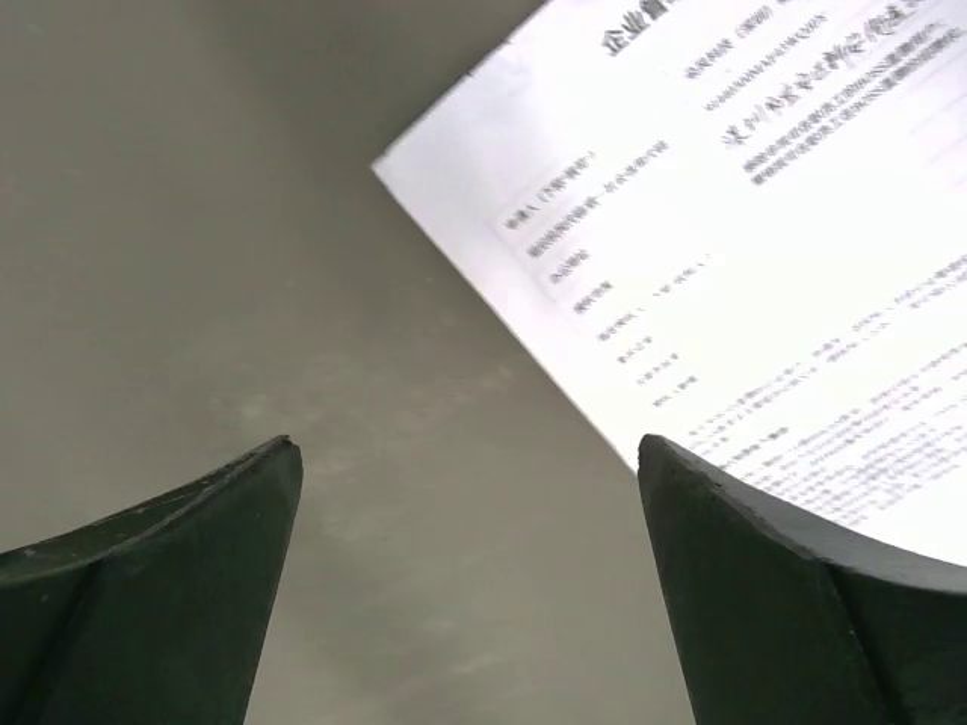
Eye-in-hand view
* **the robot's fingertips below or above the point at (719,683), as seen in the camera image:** above
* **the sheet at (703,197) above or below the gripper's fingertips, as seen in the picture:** above
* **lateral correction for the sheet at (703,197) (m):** 0.073 to the right
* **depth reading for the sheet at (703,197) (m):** 0.185
